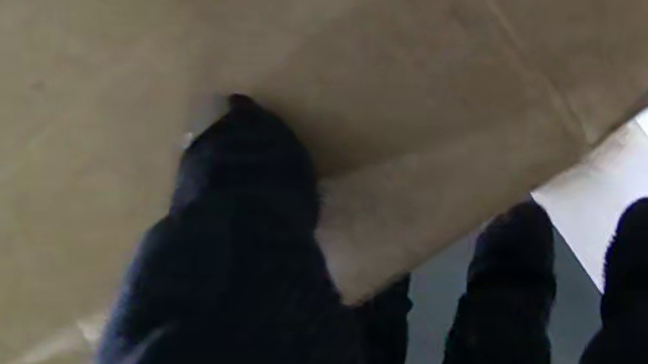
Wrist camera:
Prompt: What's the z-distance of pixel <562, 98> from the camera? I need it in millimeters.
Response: About 100 mm

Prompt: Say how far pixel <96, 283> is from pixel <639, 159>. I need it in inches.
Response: About 27.5 in

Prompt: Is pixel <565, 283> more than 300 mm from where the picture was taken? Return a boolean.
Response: True

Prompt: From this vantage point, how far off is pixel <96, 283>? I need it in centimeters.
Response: About 14.3 cm

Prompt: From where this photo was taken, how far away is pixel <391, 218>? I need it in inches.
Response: About 4.6 in

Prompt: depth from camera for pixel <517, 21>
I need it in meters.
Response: About 0.098 m

